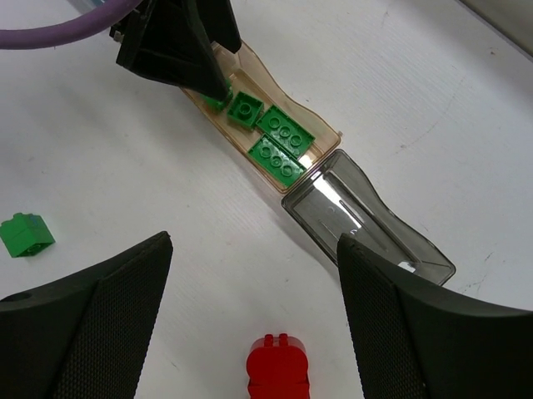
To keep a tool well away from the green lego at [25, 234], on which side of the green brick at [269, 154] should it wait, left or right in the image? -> right
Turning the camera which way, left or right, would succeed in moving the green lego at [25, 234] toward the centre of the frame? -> left
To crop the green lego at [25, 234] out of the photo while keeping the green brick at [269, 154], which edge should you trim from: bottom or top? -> bottom
